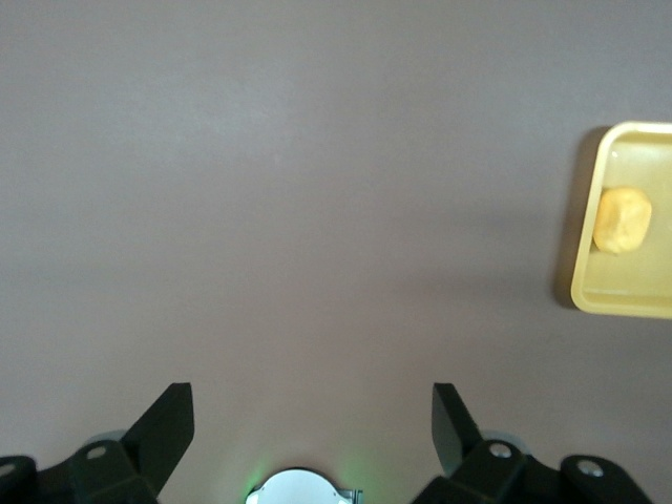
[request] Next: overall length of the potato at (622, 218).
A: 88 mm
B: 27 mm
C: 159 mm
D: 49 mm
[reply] A
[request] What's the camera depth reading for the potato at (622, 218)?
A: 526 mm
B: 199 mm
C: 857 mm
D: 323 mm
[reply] A
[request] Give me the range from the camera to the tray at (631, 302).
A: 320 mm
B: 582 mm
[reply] B
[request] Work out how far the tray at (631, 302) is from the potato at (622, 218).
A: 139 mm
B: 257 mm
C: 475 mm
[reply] A
